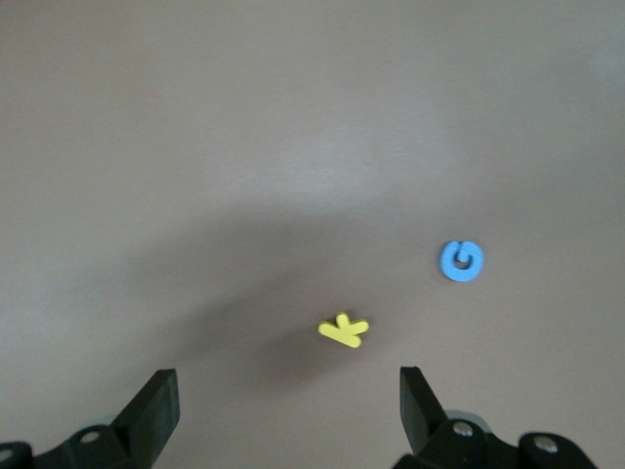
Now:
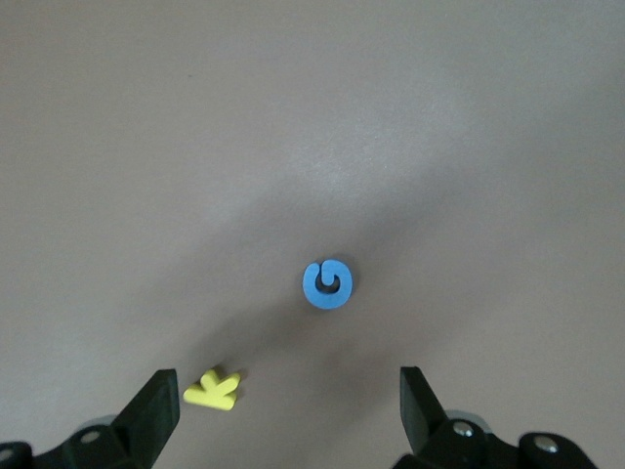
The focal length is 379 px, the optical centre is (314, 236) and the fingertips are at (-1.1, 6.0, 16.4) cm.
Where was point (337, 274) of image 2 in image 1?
[472, 254]
